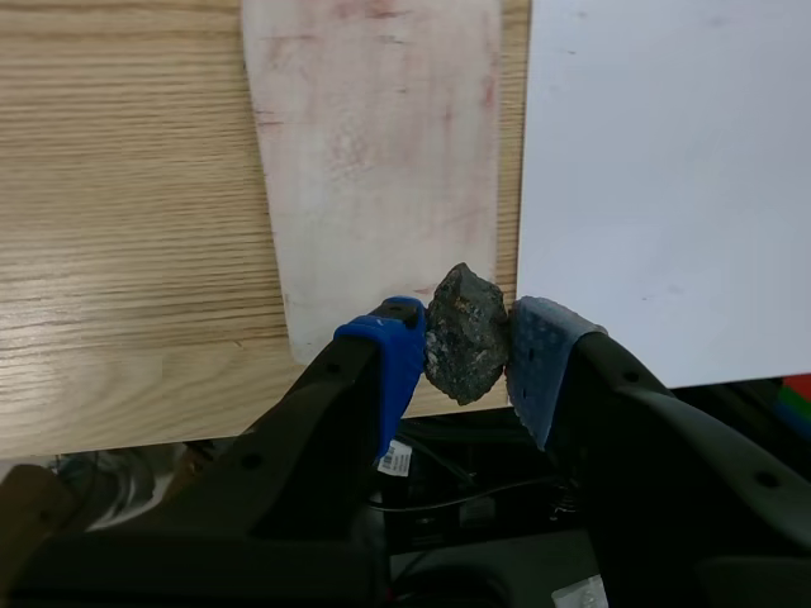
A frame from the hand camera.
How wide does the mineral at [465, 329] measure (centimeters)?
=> 2.2 cm
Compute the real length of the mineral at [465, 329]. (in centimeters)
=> 3.8 cm
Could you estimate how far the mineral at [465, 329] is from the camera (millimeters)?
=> 128 mm
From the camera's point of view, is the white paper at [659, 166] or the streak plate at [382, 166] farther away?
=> the white paper
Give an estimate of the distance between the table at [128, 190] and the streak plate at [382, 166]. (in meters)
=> 0.067 m
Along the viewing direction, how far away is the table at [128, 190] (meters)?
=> 0.130 m
